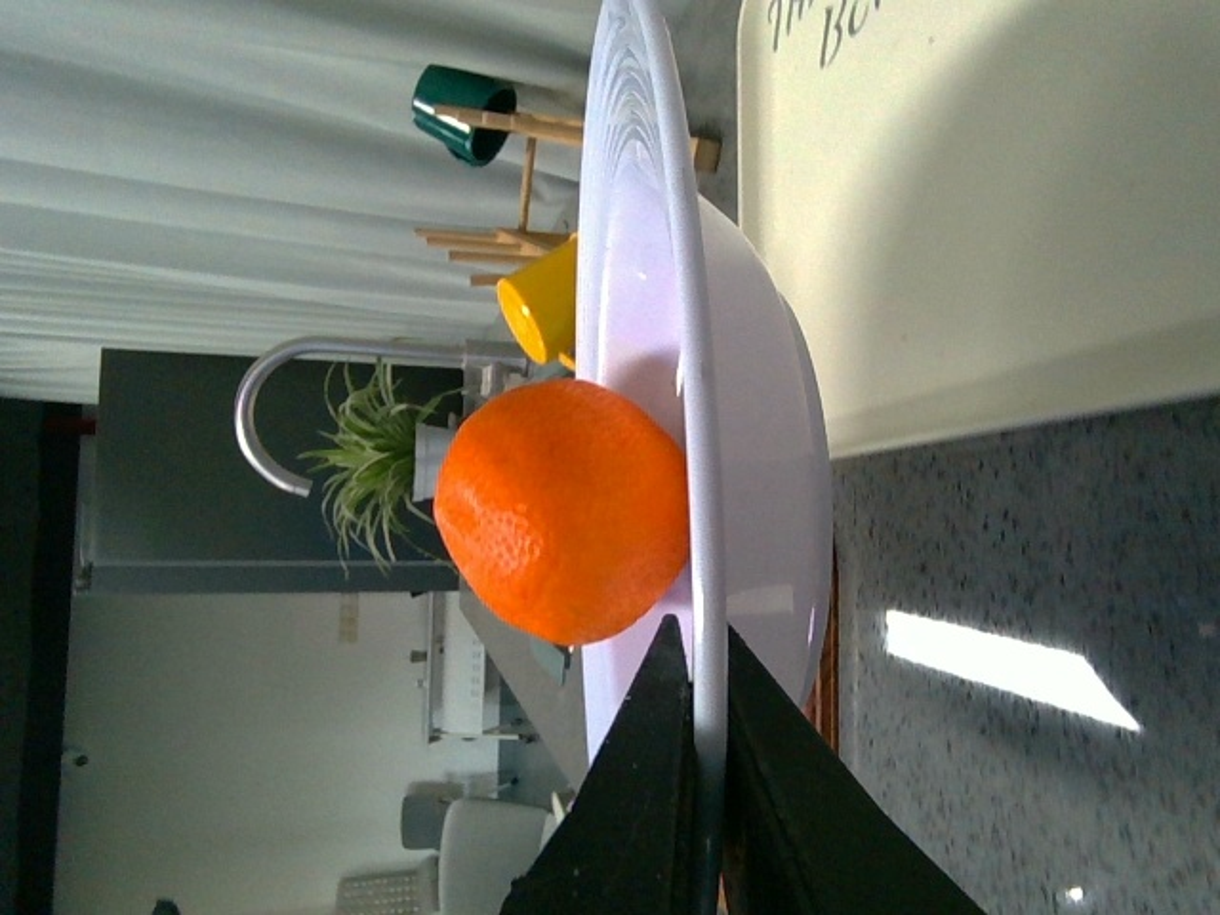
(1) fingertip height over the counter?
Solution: I'd estimate 143 millimetres.
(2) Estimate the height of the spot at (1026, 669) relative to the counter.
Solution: Its height is 0 millimetres.
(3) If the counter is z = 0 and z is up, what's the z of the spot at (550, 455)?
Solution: It's 150 millimetres up.
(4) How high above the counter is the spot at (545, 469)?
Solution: It's 151 millimetres up.
